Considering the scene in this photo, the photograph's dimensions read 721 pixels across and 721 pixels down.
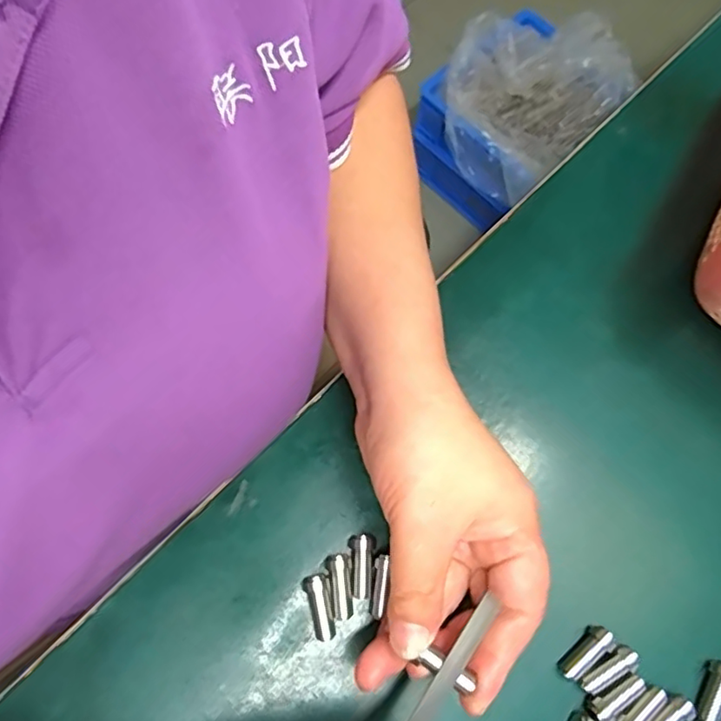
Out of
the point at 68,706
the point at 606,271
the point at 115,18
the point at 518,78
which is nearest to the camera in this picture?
the point at 115,18

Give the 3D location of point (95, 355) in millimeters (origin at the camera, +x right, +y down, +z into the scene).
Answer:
(-90, -2, 202)

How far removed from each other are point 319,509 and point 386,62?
21.0 centimetres

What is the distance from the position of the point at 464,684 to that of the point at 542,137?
1.046 m

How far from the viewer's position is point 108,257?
0.191 metres

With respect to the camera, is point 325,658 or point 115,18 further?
point 325,658

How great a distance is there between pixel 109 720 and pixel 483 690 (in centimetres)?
15.3

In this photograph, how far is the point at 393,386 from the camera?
0.239 meters

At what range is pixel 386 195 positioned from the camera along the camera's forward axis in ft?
0.968

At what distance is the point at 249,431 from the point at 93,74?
0.514ft

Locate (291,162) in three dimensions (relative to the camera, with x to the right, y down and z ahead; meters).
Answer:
(-0.026, -0.074, 0.224)

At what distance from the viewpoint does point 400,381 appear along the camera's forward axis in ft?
0.786

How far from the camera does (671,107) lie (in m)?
0.379

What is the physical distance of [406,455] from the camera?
0.747 ft

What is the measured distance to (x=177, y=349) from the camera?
0.222 meters

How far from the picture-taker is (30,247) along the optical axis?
0.575 ft

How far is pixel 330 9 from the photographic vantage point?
0.231 metres

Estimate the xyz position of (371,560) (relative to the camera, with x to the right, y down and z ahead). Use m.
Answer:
(0.005, 0.089, 0.267)

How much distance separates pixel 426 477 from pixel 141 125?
15.2 cm

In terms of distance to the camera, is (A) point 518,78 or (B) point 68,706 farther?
(A) point 518,78

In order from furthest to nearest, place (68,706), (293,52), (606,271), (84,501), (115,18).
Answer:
(606,271) > (68,706) > (84,501) > (293,52) > (115,18)

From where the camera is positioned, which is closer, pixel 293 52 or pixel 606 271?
pixel 293 52
